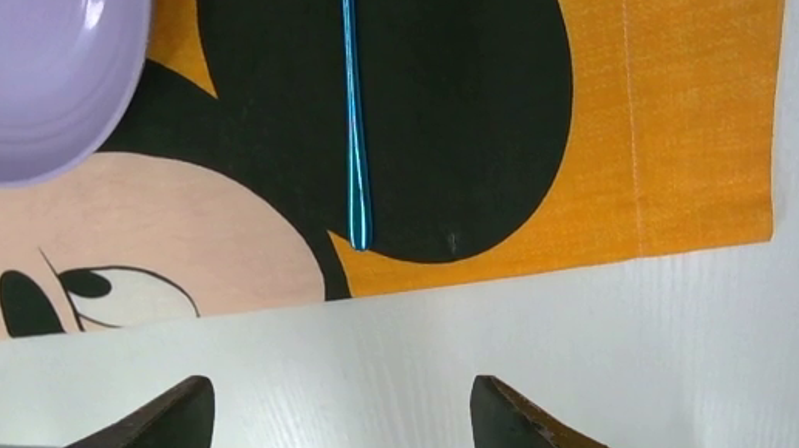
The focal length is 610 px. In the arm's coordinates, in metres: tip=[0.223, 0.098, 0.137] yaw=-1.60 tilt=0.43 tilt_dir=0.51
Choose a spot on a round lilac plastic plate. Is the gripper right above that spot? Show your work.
Round lilac plastic plate: at (6, 31)
Spot straight below the gripper: (413, 208)
Offset right in the picture ≈ -0.176 m
Offset up in the picture ≈ 0.066 m
Picture right, in the arm's axes = (cos(yaw), sin(yaw)) = (cos(-1.60), sin(-1.60)) = (-0.029, -1.000)
Picture up, in the arm's axes = (-sin(yaw), cos(yaw)) = (1.000, -0.029)
Move = offset right × picture right + offset up × picture up = -0.176 × (-0.029, -1.000) + 0.066 × (1.000, -0.029) = (0.071, 0.174) m
Target = tip + move = (0.223, 0.098) + (0.071, 0.174) = (0.294, 0.272) m
Length of the move = √(0.071² + 0.174²) = 0.188 m
Lined up (within 0.02 m)? 0.188 ≥ 0.02, so no
